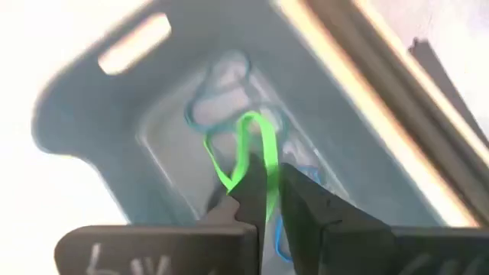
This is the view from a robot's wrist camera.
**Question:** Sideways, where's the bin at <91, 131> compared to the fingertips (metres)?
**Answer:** 0.108 metres left to line up with the bin at <91, 131>.

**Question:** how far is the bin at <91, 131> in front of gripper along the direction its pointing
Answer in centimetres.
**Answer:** 5.2 centimetres from the fingertips.

